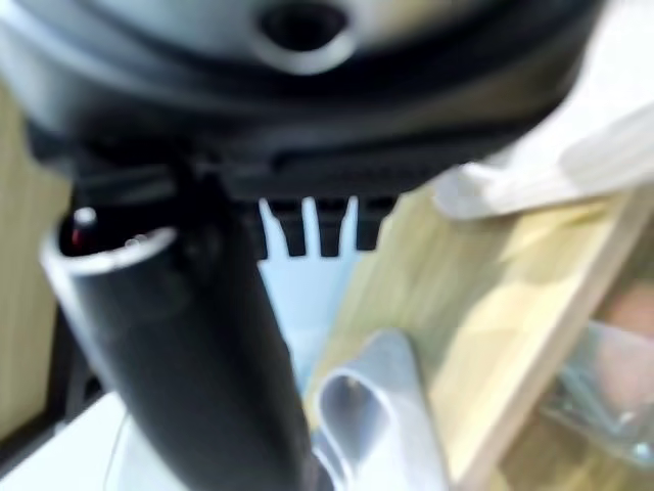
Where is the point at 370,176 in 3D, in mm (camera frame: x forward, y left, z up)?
(63, -9, 16)

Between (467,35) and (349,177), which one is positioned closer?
(467,35)

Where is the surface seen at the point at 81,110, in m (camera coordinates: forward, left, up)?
(0.046, 0.037, 0.022)

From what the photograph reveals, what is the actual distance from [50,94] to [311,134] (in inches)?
1.52

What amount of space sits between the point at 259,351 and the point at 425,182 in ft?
0.175

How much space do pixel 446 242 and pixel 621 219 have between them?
154 millimetres

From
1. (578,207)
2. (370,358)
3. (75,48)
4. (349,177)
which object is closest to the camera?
(75,48)

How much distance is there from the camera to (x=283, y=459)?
8.4cm

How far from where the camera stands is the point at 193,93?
45mm

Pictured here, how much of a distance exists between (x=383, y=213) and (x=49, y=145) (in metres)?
0.101

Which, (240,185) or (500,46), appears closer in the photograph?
(500,46)

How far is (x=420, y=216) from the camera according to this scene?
31.5 cm

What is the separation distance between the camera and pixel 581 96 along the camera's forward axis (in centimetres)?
15.2

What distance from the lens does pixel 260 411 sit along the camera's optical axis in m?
0.073

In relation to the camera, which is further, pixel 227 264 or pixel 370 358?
pixel 370 358

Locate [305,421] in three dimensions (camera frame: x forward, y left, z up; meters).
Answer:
(0.094, 0.006, -0.051)

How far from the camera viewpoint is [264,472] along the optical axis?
0.266ft

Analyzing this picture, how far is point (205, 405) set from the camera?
65mm

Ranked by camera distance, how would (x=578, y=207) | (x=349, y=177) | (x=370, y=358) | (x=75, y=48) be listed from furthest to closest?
(x=370, y=358), (x=578, y=207), (x=349, y=177), (x=75, y=48)

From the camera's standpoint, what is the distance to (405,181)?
67mm

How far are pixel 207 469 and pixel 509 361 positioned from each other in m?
0.152

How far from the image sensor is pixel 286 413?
8.1cm
